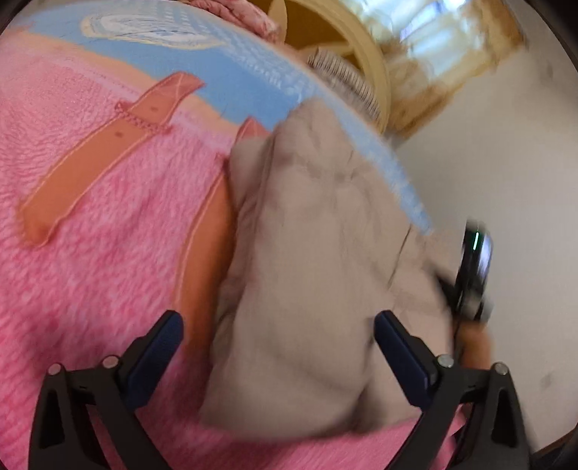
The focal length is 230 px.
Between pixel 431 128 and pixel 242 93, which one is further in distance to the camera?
pixel 431 128

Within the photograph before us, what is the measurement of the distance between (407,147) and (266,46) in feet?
4.832

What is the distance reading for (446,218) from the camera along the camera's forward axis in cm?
148.2

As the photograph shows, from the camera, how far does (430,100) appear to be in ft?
4.240

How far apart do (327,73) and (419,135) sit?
3.165ft

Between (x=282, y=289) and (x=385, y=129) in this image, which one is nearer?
(x=282, y=289)

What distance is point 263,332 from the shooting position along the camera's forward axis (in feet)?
0.253

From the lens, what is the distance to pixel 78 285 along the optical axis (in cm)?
7.2

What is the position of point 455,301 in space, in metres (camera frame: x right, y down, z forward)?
(0.200, 0.076, 0.219)

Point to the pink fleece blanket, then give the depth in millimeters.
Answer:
(75, 252), 75 millimeters

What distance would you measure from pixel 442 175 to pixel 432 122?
45.0cm

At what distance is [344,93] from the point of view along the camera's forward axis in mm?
1133

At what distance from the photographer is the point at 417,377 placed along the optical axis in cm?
6.1

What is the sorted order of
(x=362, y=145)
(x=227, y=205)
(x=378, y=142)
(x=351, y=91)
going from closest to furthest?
1. (x=227, y=205)
2. (x=362, y=145)
3. (x=378, y=142)
4. (x=351, y=91)

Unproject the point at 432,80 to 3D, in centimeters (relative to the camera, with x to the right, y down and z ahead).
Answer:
(105.3, -113.0, 118.7)

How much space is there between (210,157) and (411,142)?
1938 mm

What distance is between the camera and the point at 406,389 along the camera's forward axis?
2.59 inches

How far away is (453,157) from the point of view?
1576 mm
